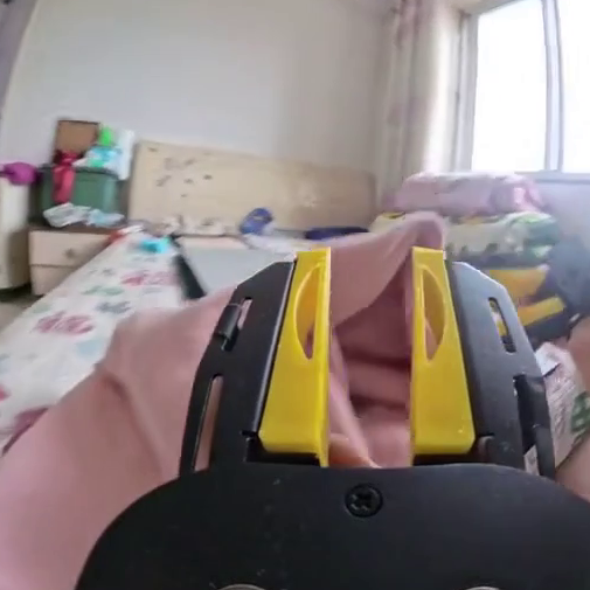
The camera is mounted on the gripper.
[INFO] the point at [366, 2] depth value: 324 cm.
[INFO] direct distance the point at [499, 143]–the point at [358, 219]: 191 cm.
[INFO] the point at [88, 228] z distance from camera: 239 cm.
